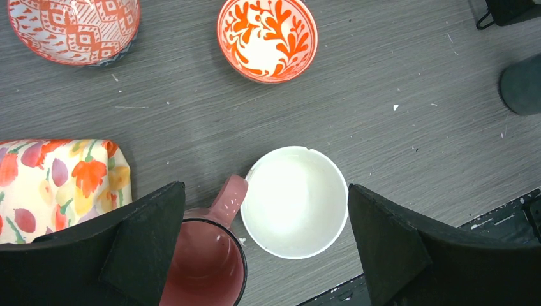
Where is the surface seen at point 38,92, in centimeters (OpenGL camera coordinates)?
(-26.1, 7.1, -30.7)

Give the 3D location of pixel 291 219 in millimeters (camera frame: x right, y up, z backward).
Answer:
(26, -78, -332)

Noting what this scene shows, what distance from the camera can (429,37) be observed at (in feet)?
1.355

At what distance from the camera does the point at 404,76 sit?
0.398m

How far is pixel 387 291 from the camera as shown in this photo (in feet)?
0.327

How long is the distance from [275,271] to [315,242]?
0.078m

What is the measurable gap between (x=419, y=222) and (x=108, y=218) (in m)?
0.104

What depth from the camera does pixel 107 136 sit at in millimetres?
316

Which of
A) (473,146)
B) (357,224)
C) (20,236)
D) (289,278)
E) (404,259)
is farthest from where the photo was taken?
(473,146)

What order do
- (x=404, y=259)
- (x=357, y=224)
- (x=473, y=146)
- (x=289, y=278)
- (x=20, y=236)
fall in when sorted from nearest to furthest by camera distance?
(x=404, y=259), (x=357, y=224), (x=20, y=236), (x=289, y=278), (x=473, y=146)

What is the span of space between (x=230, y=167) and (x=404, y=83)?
0.910 ft

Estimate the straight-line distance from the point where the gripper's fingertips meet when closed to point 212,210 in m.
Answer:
0.093

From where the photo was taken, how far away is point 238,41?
33.5cm

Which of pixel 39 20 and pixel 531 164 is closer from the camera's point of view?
pixel 39 20

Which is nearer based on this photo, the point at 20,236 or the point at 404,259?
the point at 404,259

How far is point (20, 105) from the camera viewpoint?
0.302 metres

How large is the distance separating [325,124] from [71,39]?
300 millimetres

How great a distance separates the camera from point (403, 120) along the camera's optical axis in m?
0.390

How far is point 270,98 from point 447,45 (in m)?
0.294

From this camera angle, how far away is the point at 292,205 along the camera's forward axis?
33.6cm

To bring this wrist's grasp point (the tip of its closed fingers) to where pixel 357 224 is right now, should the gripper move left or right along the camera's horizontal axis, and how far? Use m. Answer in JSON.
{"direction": "right", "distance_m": 0.045}

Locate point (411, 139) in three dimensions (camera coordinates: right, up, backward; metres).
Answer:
(0.200, 0.022, -0.389)

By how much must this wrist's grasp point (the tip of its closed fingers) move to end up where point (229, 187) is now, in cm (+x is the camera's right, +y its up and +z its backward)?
(-3.1, -1.0, -8.3)

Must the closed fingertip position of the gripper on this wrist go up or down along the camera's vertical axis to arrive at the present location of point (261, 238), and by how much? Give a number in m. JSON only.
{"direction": "down", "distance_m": 0.068}

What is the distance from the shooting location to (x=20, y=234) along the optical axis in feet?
0.842

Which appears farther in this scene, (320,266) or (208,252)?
(320,266)

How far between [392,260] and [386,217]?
0.58 inches
